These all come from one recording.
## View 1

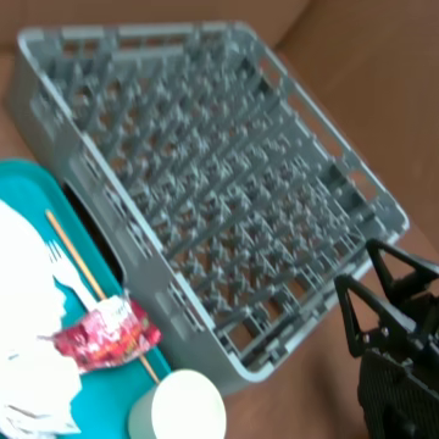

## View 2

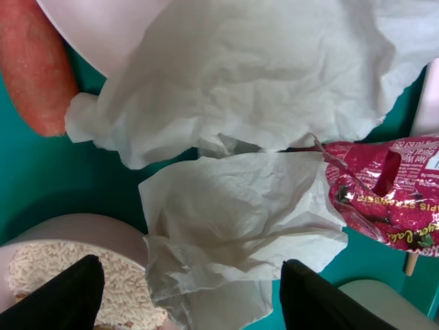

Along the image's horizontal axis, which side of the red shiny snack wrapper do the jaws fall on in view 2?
left
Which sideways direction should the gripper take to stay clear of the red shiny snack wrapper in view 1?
right
